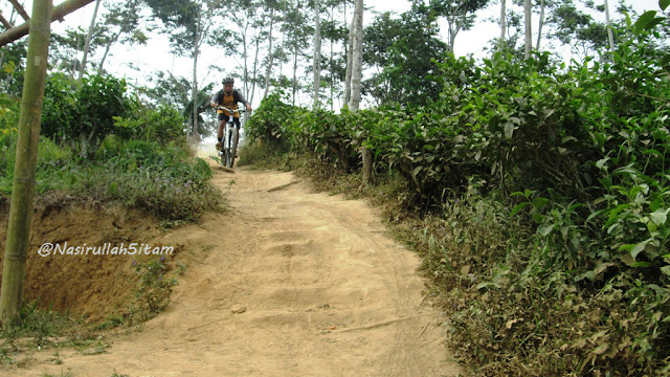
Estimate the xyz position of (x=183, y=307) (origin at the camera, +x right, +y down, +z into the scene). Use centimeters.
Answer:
(-131, 103, 419)

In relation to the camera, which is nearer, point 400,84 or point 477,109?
point 477,109

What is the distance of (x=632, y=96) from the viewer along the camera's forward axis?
11.0 feet

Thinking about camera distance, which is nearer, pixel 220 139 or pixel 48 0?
pixel 48 0

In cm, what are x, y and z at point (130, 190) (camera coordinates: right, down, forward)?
(-224, 2, 529)

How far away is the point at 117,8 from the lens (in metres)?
26.9

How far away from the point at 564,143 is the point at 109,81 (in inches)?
220

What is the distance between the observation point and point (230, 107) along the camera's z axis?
960cm

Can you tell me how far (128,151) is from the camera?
21.5 ft

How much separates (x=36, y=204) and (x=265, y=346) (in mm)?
3257

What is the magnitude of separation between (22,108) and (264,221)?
9.87 feet

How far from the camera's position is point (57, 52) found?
28.3m

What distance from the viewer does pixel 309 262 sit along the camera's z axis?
491 cm

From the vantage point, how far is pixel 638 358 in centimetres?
255

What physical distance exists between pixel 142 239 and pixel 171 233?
0.93ft

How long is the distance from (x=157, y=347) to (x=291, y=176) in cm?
533

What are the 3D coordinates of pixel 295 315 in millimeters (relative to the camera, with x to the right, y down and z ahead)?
(-326, 1057, 4023)

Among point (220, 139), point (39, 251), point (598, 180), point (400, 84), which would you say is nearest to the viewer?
point (598, 180)

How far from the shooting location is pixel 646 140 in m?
3.38

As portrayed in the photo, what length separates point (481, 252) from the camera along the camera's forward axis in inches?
154

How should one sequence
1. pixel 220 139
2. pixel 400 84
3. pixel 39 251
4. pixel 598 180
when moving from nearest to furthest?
pixel 598 180, pixel 39 251, pixel 220 139, pixel 400 84

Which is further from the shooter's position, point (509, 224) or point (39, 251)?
point (39, 251)

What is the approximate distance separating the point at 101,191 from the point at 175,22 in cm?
2769
